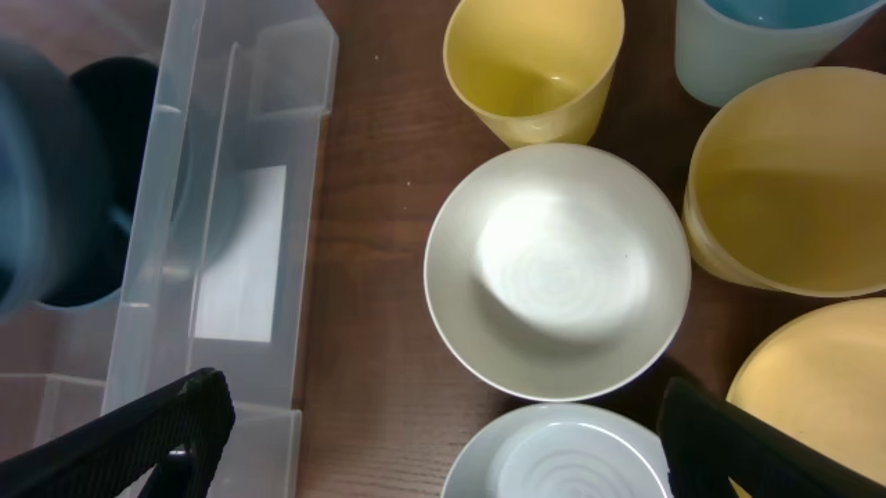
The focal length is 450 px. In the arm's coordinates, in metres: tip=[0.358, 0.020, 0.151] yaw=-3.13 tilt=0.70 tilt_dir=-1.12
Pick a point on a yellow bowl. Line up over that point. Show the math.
Yellow bowl: pixel (810, 379)
Where the gripper would land: (533, 370)
Offset right in the picture ~ 0.120 m
Offset up in the picture ~ -0.002 m
Picture right, in the arm's axes = (cos(yaw), sin(yaw)) = (cos(-3.13), sin(-3.13)) = (-1.000, -0.012)
Picture up, in the arm's axes = (-sin(yaw), cos(yaw)) = (0.012, -1.000)
Move = offset right * picture right + offset up * picture up = 0.120 * (-1.000, -0.012) + (-0.002) * (0.012, -1.000) = (-0.120, 0.001) m
Goal = tip + move = (0.358, 0.020) + (-0.120, 0.001) = (0.238, 0.021) m
Distance to move = sqrt((-0.120)**2 + 0.001**2) = 0.120 m
Lined up already (within 0.02 m)? 0.120 >= 0.02, so no
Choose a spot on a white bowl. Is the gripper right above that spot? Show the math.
White bowl: pixel (558, 253)
Where the gripper would land: (533, 370)
Offset right in the picture ~ 0.013 m
Offset up in the picture ~ 0.062 m
Picture right, in the arm's axes = (cos(yaw), sin(yaw)) = (cos(-3.13), sin(-3.13)) = (-1.000, -0.012)
Picture up, in the arm's axes = (-sin(yaw), cos(yaw)) = (0.012, -1.000)
Move = offset right * picture right + offset up * picture up = 0.013 * (-1.000, -0.012) + 0.062 * (0.012, -1.000) = (-0.012, -0.062) m
Goal = tip + move = (0.358, 0.020) + (-0.012, -0.062) = (0.346, -0.042) m
Distance to move = sqrt((-0.012)**2 + (-0.062)**2) = 0.063 m
Lined up (within 0.02 m)? 0.063 >= 0.02, so no
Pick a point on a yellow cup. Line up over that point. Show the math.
Yellow cup: pixel (530, 49)
Where the gripper would land: (533, 370)
Offset right in the picture ~ 0.006 m
Offset up in the picture ~ 0.169 m
Picture right, in the arm's axes = (cos(yaw), sin(yaw)) = (cos(-3.13), sin(-3.13)) = (-1.000, -0.012)
Picture up, in the arm's axes = (-sin(yaw), cos(yaw)) = (0.012, -1.000)
Move = offset right * picture right + offset up * picture up = 0.006 * (-1.000, -0.012) + 0.169 * (0.012, -1.000) = (-0.004, -0.169) m
Goal = tip + move = (0.358, 0.020) + (-0.004, -0.169) = (0.354, -0.149) m
Distance to move = sqrt((-0.004)**2 + (-0.169)**2) = 0.169 m
Lined up already (within 0.02 m)? 0.169 >= 0.02, so no
